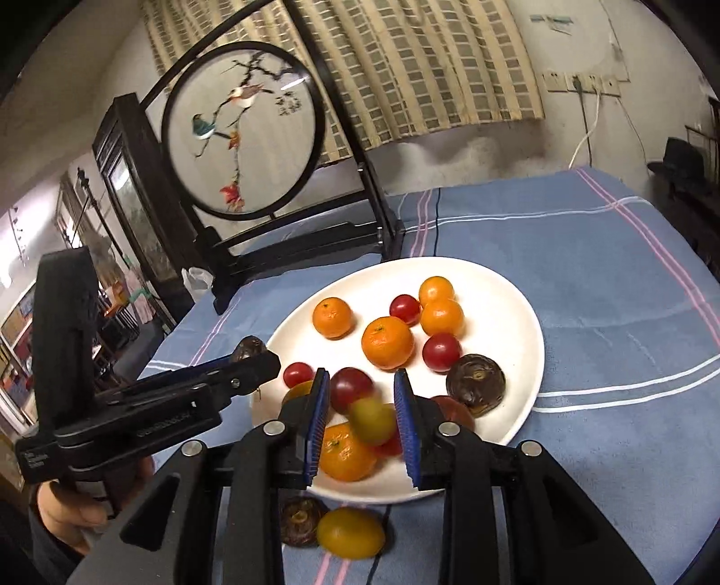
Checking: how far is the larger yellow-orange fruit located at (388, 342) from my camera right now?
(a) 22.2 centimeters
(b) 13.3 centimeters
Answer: a
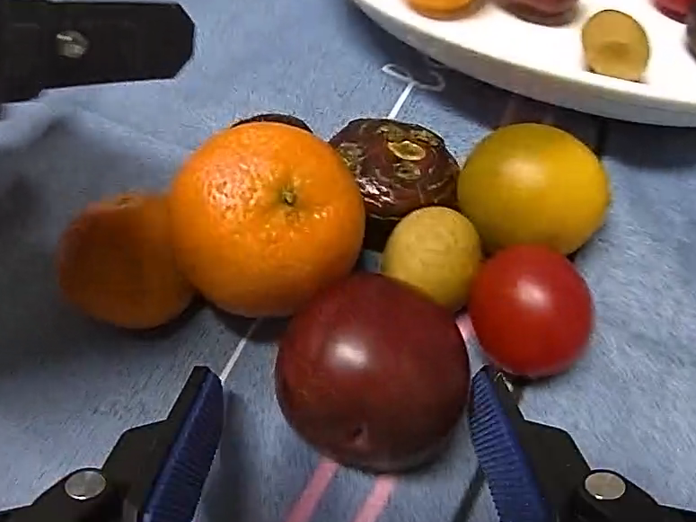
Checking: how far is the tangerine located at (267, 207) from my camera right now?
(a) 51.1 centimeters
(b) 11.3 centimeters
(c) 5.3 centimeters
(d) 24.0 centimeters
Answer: b
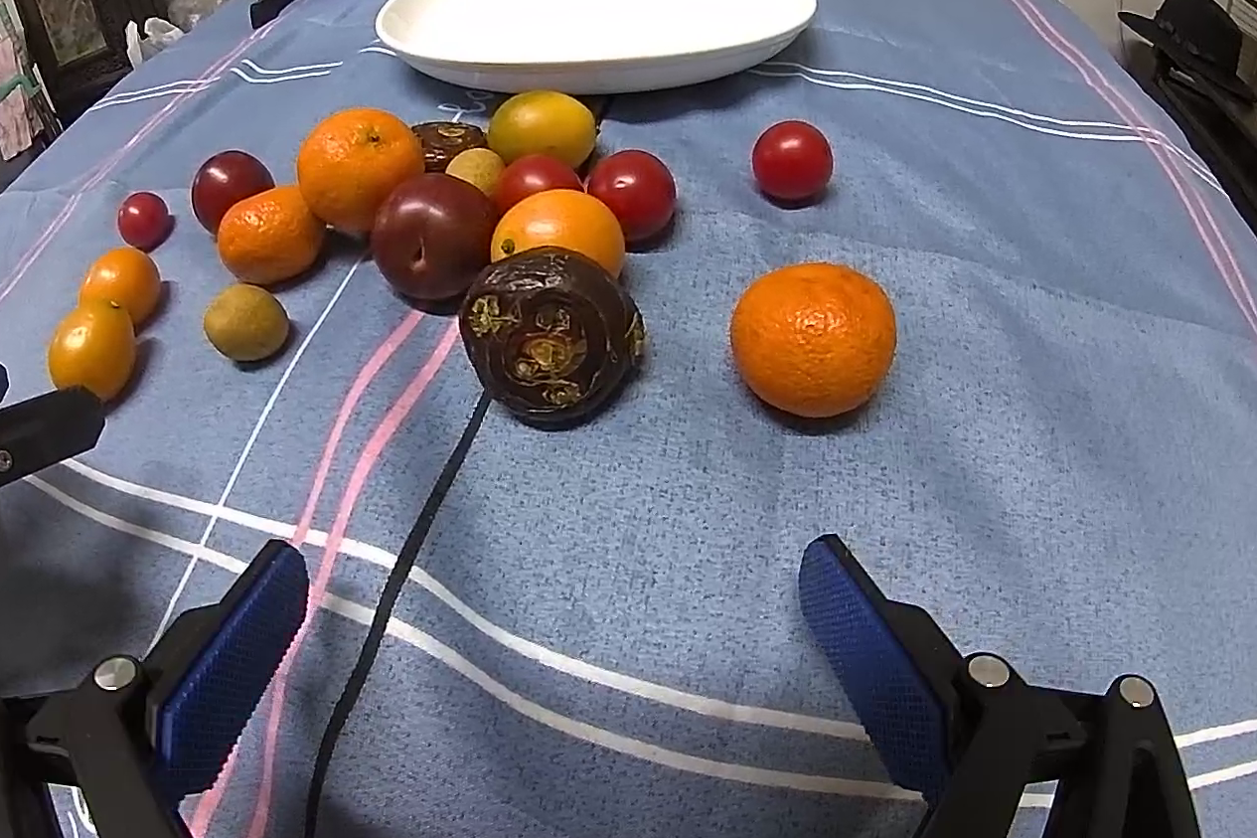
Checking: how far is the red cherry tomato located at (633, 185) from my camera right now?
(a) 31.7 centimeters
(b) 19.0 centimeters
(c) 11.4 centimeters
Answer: b
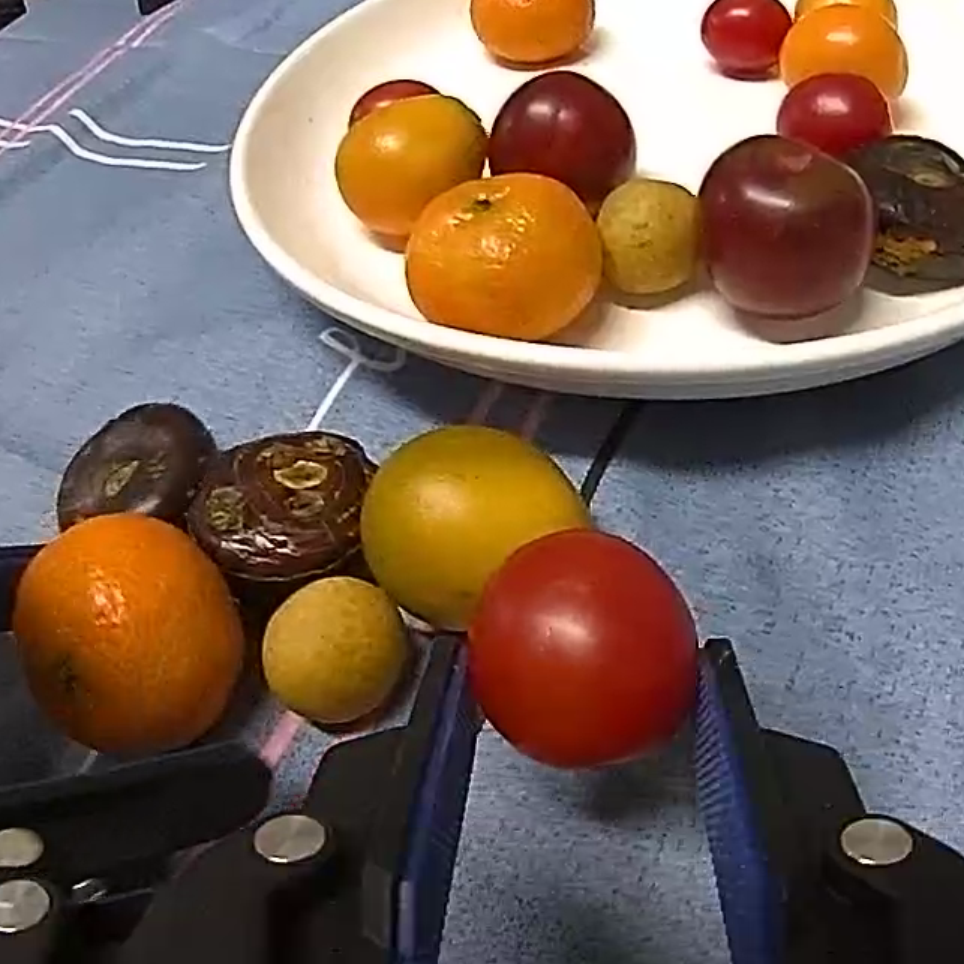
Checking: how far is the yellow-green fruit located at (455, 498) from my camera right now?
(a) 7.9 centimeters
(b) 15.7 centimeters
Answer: b
